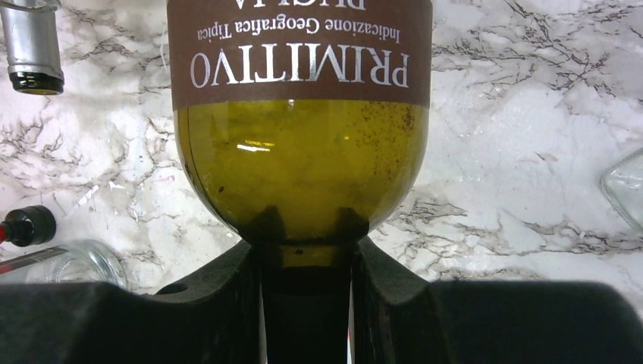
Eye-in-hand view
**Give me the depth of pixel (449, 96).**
242 millimetres.

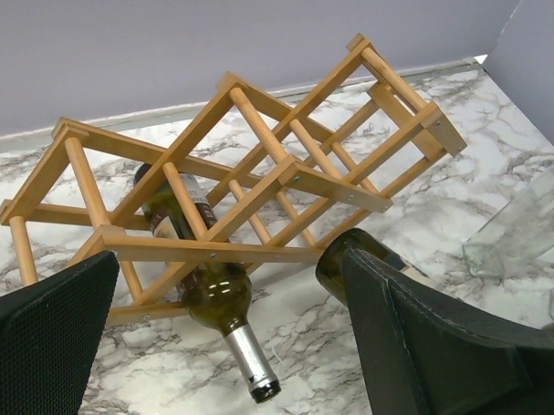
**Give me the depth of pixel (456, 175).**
647 millimetres.

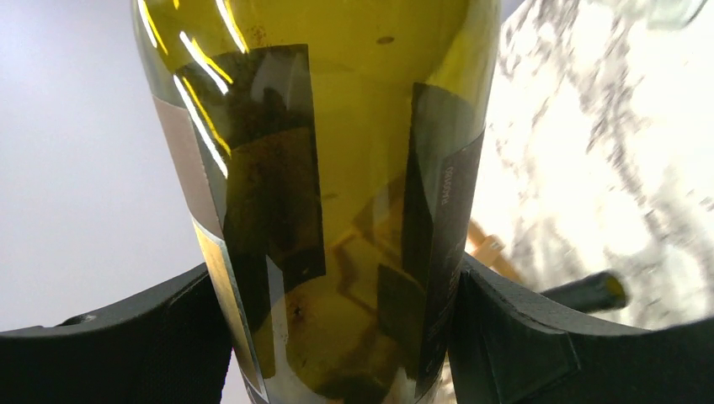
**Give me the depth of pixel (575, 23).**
455 millimetres.

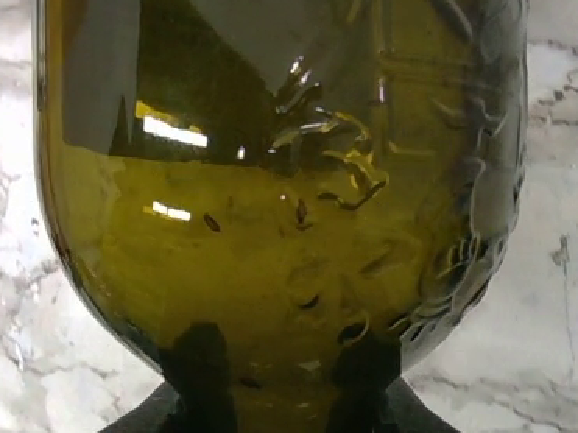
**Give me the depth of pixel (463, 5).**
99 millimetres.

